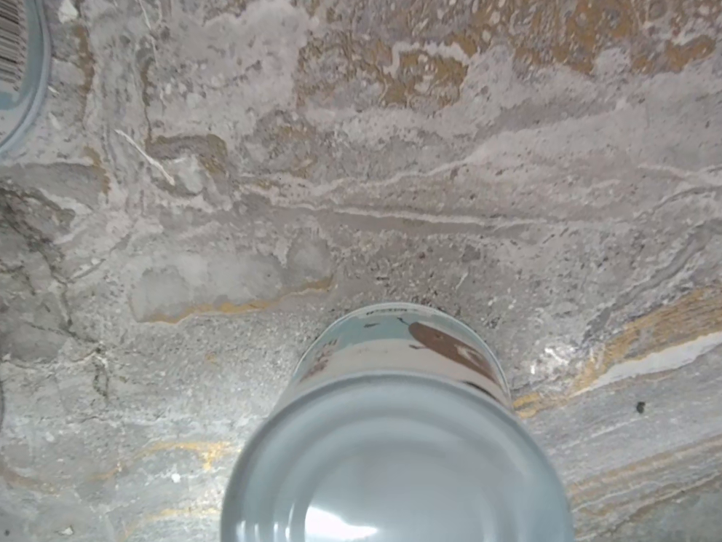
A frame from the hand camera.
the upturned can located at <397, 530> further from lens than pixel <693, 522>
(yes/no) no
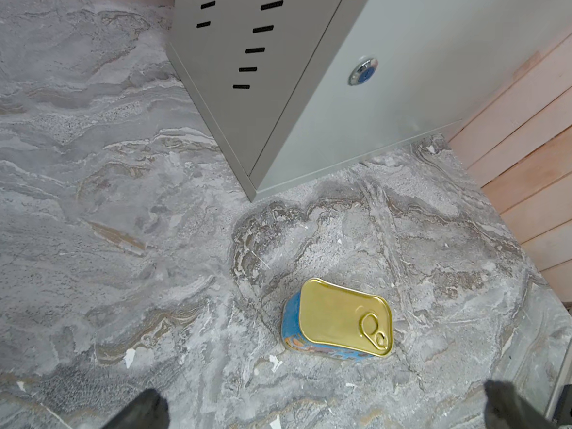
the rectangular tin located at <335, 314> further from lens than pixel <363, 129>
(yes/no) no
